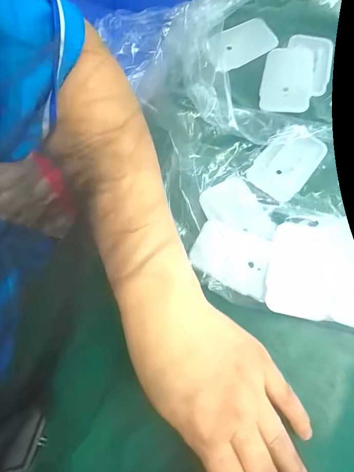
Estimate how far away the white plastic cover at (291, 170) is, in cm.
27.7
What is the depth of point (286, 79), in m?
0.297
